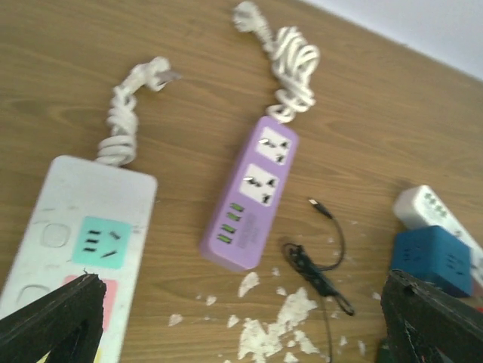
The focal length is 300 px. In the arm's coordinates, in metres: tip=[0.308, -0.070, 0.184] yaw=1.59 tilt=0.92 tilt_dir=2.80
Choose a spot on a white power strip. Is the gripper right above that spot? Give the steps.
White power strip: at (89, 222)
Spot straight below the gripper: (154, 301)
Error right in the picture ≈ -0.057 m
Error up in the picture ≈ 0.053 m
Picture right, in the arm's axes = (cos(yaw), sin(yaw)) = (cos(1.59), sin(1.59)) = (-0.019, 1.000)
Picture up, in the arm's axes = (-sin(yaw), cos(yaw)) = (-1.000, -0.019)
Move = error right × picture right + error up × picture up = -0.057 × (-0.019, 1.000) + 0.053 × (-1.000, -0.019) = (-0.052, -0.058) m
Goal = tip + move = (0.308, -0.070) + (-0.052, -0.058) = (0.256, -0.128) m
Length of the move = √((-0.052)² + (-0.058)²) = 0.078 m
Lined up (within 0.02 m)? 0.078 ≥ 0.02, so no
